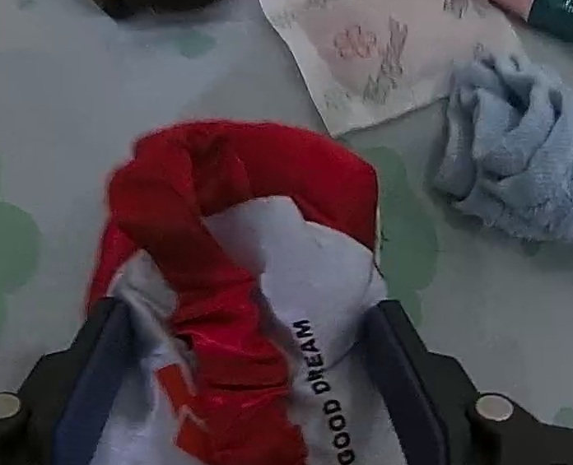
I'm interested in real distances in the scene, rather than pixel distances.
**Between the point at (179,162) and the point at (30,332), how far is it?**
Best guess: 6.6 centimeters.

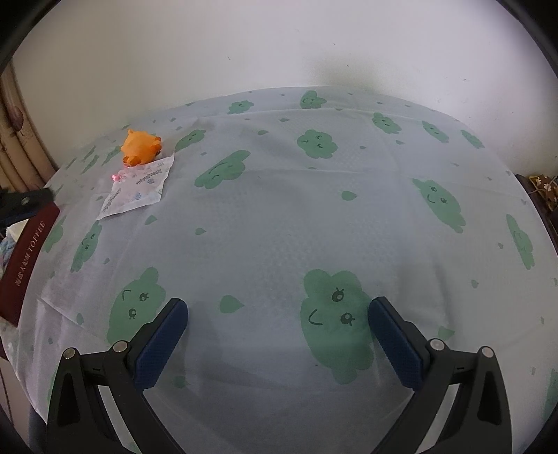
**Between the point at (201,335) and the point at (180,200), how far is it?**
Best guess: 13.2 centimeters.

